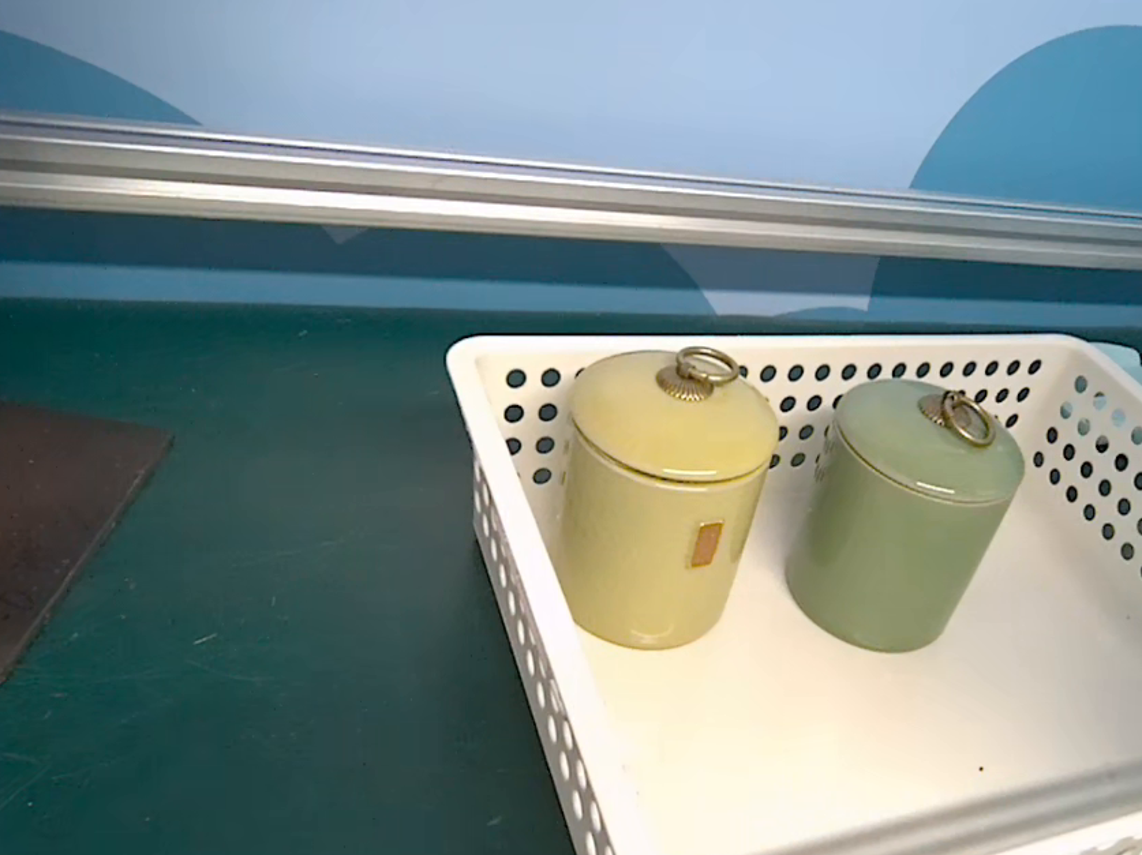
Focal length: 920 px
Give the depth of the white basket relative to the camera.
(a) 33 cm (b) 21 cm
a
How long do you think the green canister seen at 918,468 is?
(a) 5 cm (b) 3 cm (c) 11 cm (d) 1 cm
c
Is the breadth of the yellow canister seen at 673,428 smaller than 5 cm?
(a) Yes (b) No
b
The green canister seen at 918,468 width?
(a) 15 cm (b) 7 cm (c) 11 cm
b
